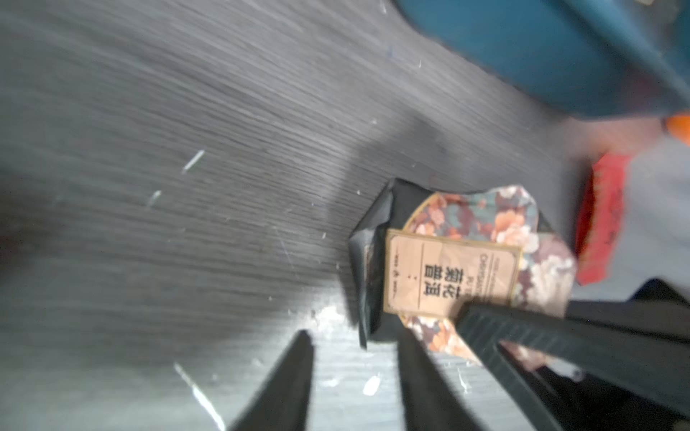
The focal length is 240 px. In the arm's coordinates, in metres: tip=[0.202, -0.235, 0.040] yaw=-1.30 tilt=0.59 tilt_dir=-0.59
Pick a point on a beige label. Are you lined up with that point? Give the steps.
Beige label: at (459, 268)
Where the gripper would land: (325, 313)
Gap right in the picture ≈ 0.040 m
Gap up in the picture ≈ 0.027 m
Picture right, in the arm's axes = (cos(yaw), sin(yaw)) = (cos(-1.30), sin(-1.30)) = (0.267, -0.964)
Picture up, in the arm's axes = (-sin(yaw), cos(yaw)) = (0.964, 0.267)
Move = gap right · picture right + gap up · picture up = 0.040 · (0.267, -0.964) + 0.027 · (0.964, 0.267) = (0.037, -0.031) m
Target = tip + move = (0.202, -0.235) + (0.037, -0.031) = (0.239, -0.266) m
Length of the move = √(0.037² + (-0.031)²) = 0.048 m
Lined up (within 0.02 m)? 0.048 ≥ 0.02, so no
